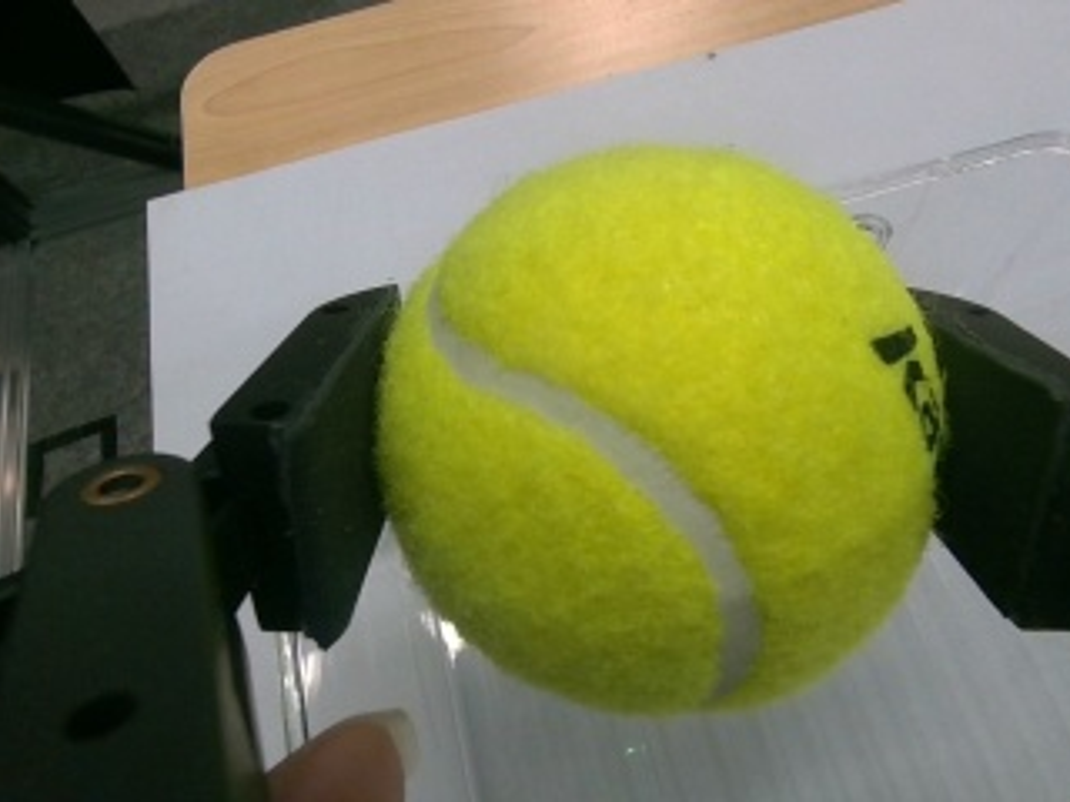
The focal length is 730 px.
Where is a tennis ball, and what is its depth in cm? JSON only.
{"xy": [660, 426], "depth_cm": 7.2}
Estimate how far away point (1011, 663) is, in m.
0.161
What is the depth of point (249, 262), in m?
0.234
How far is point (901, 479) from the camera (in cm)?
8.0
